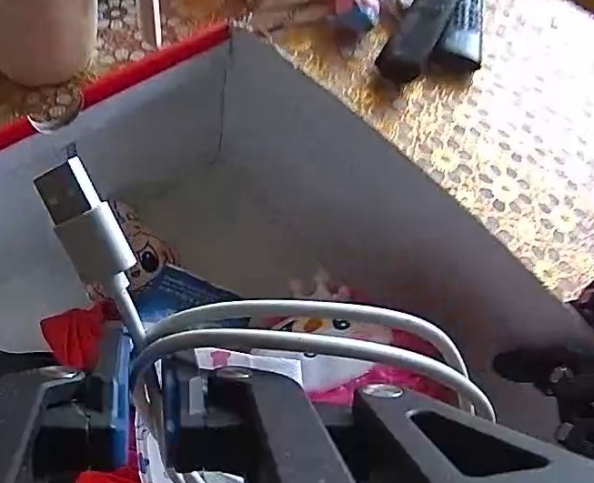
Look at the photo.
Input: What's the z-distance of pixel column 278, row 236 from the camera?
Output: 397 mm from the camera.
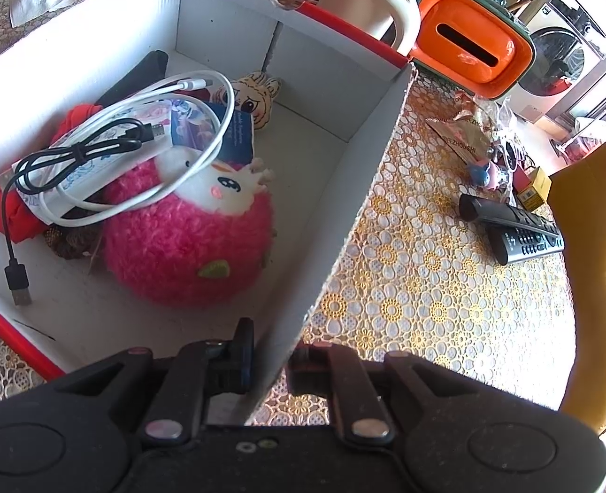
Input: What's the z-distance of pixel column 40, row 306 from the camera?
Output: 172 mm from the camera.
